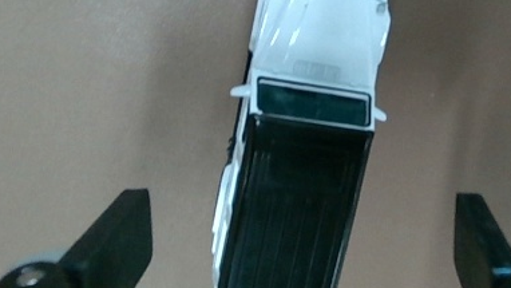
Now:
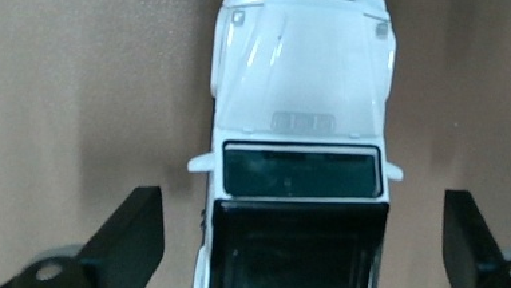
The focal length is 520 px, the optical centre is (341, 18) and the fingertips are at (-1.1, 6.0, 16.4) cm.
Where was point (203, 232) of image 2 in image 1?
[231, 150]
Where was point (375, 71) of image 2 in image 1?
[373, 39]
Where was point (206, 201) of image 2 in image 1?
[237, 123]
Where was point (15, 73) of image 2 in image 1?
[101, 17]
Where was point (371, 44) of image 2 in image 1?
[372, 19]
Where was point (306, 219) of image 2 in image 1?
[314, 136]
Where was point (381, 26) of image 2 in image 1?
[380, 6]
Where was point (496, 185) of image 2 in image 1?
[460, 146]
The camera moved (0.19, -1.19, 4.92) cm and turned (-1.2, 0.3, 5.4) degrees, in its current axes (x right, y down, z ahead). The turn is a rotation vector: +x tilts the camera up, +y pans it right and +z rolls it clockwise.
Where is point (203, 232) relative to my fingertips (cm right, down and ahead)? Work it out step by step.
In image 1: (231, 150)
Lens distortion: small
With the camera's turn undone = (231, 150) rotated by (1.2, -0.3, -5.4) degrees = (241, 148)
Disparity in y = 148 - 232 = -84 px
Pixels from centre = 148 - 18 = 130 px
Depth = (focal length * move down - pixels from centre * move ahead) / disparity = (520 * (-1.19) - 130 * 4.92) / (-84) = (-618.8 - 639.6) / (-84) = -1258.4 / (-84) = 15.0 cm
Right of the camera = (x - centre x) * depth / focal length = (203 - 341) * 15.0 / 520 = -4.0 cm
Down from the camera = (y - centre y) * depth / focal length = (232 - 18) * 15.0 / 520 = 6.2 cm
Offset = (right, down, depth) - fingertips = (-4.0, 6.2, 15.0) - (-1.1, 6.0, 16.4) = (-2.9, 0.2, -1.4) cm
Between the fingers? maybe
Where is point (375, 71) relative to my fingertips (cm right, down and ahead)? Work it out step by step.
In image 1: (373, 39)
Lens distortion: small
With the camera's turn undone = (373, 39) rotated by (1.2, -0.3, -5.4) degrees = (372, 25)
Disparity in y = 25 - 71 = -46 px
Pixels from centre = 25 - 18 = 7 px
Depth = (focal length * move down - pixels from centre * move ahead) / disparity = (520 * (-1.19) - 7 * 4.92) / (-46) = (-618.8 - 34.44) / (-46) = -653.24 / (-46) = 14.2 cm
Right of the camera = (x - centre x) * depth / focal length = (375 - 341) * 14.2 / 520 = 0.9 cm
Down from the camera = (y - centre y) * depth / focal length = (71 - 18) * 14.2 / 520 = 1.4 cm
Offset = (right, down, depth) - fingertips = (0.9, 1.4, 14.2) - (-1.1, 6.0, 16.4) = (2.0, -4.6, -2.2) cm
Between the fingers? no
